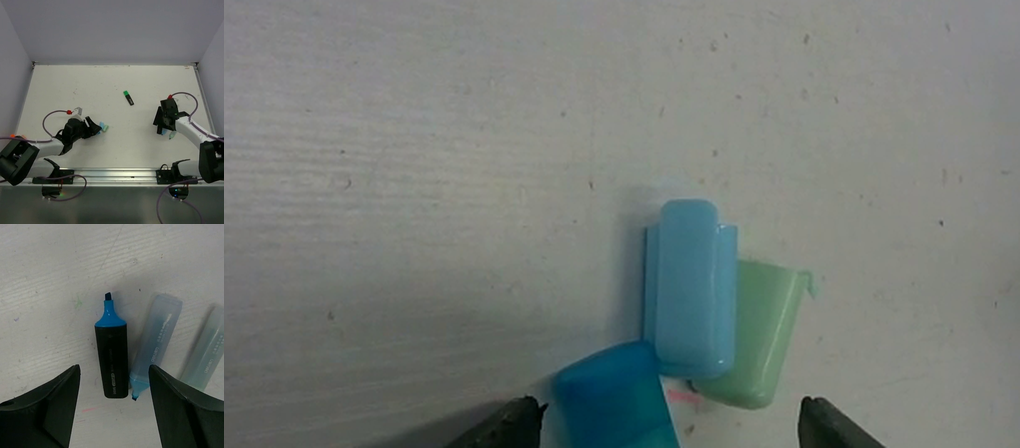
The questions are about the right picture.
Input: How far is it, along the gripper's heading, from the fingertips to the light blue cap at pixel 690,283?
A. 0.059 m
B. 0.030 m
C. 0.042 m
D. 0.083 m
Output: B.
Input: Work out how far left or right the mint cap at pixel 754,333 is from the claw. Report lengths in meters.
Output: Right 0.019 m
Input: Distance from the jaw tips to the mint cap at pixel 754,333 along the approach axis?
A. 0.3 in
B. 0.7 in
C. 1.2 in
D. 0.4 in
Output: C.
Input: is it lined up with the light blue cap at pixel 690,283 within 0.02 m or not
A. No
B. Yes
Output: B.
